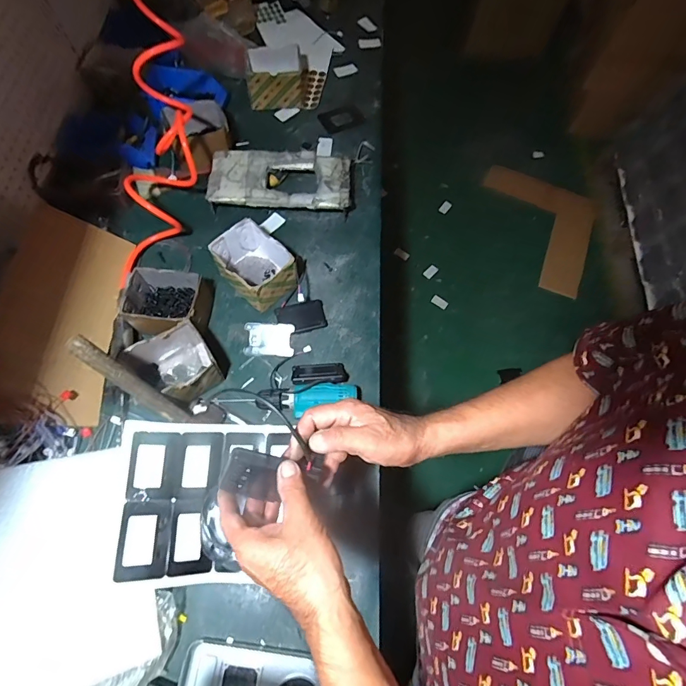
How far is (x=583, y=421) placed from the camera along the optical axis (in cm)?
34.4

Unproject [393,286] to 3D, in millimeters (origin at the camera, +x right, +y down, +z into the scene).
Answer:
(209, -235, 1687)

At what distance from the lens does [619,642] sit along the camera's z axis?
7.57 inches

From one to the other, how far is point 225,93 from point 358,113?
0.342m

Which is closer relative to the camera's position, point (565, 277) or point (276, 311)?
point (276, 311)

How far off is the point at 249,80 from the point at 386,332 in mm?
952

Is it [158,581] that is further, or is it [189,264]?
[189,264]

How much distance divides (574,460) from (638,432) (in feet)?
0.161

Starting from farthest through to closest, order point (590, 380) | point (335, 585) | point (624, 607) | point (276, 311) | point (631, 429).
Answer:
1. point (276, 311)
2. point (590, 380)
3. point (335, 585)
4. point (631, 429)
5. point (624, 607)

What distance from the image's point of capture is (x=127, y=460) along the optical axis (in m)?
0.653

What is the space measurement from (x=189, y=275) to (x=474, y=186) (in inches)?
64.31

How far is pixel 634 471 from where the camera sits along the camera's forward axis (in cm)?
22.4

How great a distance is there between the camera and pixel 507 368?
5.124 feet

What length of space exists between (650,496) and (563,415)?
0.706 feet

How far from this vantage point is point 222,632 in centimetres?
62.8

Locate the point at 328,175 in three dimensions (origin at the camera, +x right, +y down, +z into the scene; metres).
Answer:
(-0.034, -0.379, 0.915)

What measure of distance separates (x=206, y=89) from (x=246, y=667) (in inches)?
47.34

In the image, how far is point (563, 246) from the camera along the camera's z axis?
1861 millimetres

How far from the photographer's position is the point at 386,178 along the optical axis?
1.912m

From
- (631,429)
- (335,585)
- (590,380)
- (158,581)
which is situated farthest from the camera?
(158,581)

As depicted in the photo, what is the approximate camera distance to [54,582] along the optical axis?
571 millimetres

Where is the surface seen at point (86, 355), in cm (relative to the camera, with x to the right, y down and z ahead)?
(-36.0, 1.7, 56.9)
